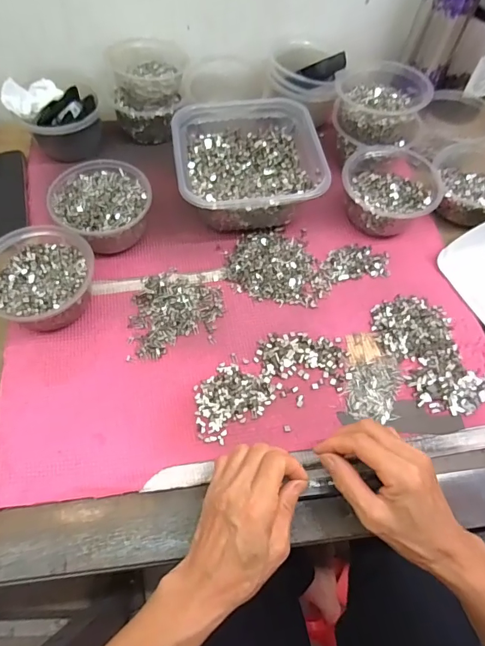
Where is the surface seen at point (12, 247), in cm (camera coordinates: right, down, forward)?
(-24.6, -8.0, 45.5)

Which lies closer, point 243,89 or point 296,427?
point 296,427

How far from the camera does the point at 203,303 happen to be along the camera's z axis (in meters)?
0.484

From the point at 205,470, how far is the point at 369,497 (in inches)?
5.82

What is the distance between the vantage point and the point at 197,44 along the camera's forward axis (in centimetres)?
60.1

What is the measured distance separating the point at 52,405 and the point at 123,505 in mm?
121

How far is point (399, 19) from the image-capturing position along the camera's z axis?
23.68 inches

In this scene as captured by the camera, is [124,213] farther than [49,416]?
Yes

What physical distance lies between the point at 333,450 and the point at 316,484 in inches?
1.69

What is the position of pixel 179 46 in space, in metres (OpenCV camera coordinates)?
(-0.088, -0.386, 0.599)

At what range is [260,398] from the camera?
0.432m

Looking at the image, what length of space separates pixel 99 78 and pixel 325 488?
1.904ft

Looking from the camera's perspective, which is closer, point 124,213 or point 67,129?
point 124,213

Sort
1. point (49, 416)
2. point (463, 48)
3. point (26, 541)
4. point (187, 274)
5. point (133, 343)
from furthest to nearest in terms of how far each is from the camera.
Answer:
point (463, 48) > point (187, 274) > point (133, 343) > point (49, 416) > point (26, 541)

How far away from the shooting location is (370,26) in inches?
23.72

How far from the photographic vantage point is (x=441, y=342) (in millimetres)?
465

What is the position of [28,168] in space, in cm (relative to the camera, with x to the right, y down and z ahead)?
(-29.0, -20.9, 57.6)

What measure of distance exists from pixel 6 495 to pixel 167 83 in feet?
1.708

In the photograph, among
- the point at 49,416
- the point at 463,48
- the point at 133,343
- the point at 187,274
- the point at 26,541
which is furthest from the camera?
the point at 463,48

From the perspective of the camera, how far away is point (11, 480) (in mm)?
384

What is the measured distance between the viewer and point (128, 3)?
1.833 ft

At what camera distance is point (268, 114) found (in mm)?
550

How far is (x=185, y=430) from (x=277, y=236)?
0.261 m
